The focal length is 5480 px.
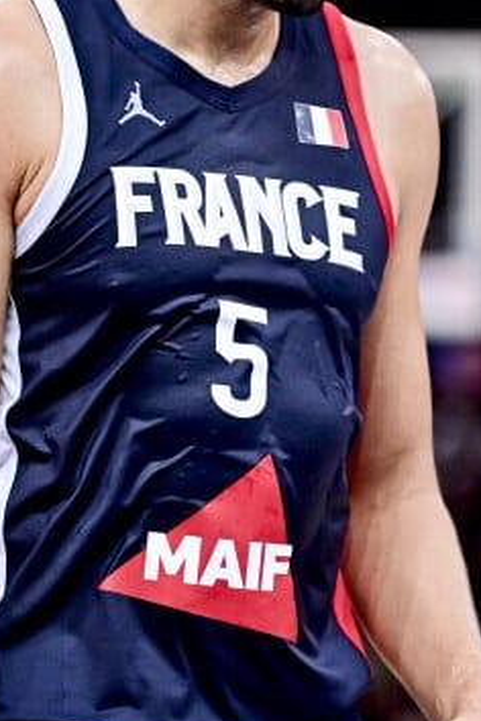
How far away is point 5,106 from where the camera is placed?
20.7 feet

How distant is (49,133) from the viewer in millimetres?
6378

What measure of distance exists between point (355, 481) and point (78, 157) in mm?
914

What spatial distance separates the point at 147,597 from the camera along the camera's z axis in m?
6.29

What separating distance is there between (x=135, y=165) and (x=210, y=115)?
0.23m

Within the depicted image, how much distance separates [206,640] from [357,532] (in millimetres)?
791

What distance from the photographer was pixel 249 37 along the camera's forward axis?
22.5 feet

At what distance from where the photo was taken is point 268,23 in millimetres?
6931

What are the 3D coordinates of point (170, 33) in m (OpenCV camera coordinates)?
(-0.09, -0.40, 6.72)

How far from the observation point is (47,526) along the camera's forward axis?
20.7 ft

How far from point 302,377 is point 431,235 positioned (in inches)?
936

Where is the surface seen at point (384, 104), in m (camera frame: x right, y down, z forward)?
(0.19, -0.33, 7.09)

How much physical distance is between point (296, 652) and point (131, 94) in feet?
2.28

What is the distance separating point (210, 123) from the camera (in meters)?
6.64

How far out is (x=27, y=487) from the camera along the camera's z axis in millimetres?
6329

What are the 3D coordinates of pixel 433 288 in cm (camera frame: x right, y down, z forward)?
(105, -39, 2981)

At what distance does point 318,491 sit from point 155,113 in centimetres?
49

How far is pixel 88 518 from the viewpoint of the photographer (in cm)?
629
